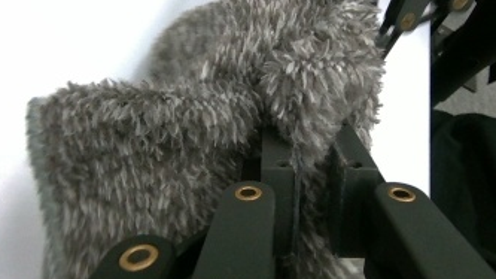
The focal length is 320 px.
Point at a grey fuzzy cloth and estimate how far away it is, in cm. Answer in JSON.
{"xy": [267, 57], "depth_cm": 10.2}
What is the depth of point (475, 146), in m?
0.337
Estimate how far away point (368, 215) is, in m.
0.076
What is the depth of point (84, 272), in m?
0.088
